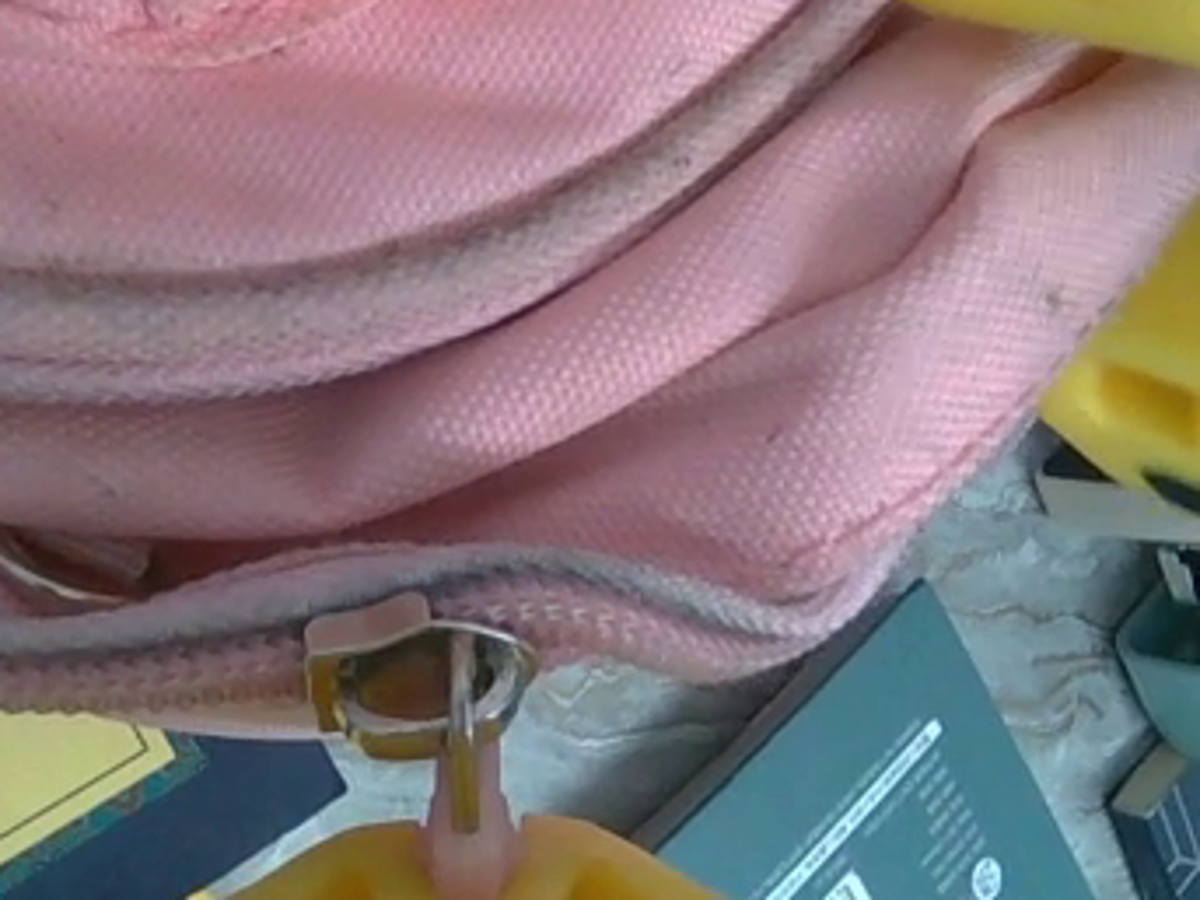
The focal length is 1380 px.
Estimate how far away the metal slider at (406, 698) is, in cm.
8.2
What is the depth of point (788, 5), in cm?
8.5
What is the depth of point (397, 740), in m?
0.083
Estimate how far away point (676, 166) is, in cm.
8.4
